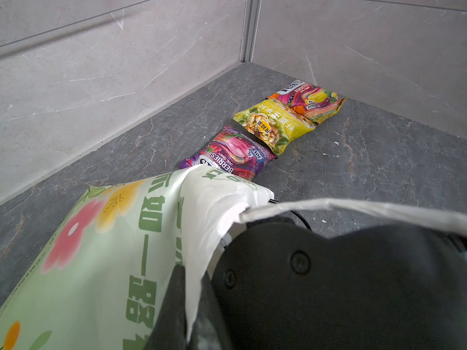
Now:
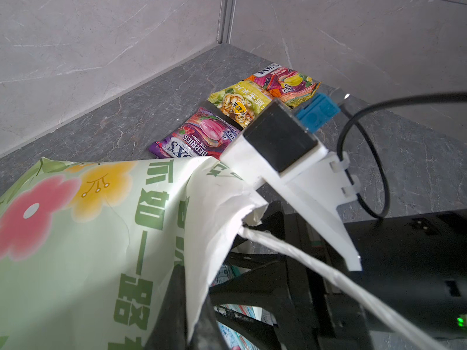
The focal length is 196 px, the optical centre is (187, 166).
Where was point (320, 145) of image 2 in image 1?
moved
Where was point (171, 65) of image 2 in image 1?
[197, 85]
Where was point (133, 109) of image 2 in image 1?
[164, 128]
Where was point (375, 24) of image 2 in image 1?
[403, 39]
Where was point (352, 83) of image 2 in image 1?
[382, 96]
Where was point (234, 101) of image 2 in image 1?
[258, 119]
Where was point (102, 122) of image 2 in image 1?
[137, 141]
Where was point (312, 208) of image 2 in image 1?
moved
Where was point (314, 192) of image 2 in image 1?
moved
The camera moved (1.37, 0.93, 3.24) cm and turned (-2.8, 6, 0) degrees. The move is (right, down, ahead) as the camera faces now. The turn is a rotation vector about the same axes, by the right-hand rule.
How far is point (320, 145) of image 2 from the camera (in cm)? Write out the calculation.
In image 1: it moved, so can't triangulate
Depth ≈ 9.7 cm
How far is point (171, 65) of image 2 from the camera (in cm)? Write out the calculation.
In image 1: (197, 85)
Lens distortion: small, but non-square pixels can throw off triangulation
Depth ≈ 59.0 cm
